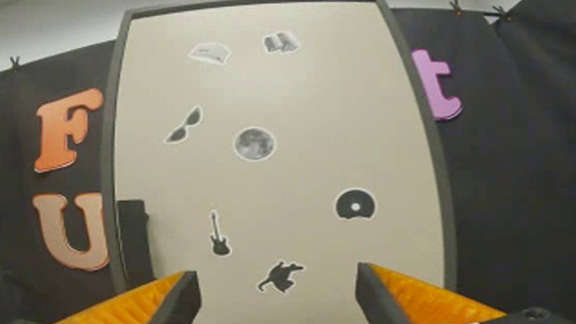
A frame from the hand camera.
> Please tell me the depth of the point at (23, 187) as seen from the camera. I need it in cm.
around 86.7 cm
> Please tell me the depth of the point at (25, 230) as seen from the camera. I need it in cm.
around 84.3 cm
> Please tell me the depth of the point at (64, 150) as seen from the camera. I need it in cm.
around 89.4 cm
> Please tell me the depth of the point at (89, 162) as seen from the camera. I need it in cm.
around 89.2 cm
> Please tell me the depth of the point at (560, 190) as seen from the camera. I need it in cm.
around 72.2 cm
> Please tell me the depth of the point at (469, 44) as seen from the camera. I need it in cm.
around 92.3 cm
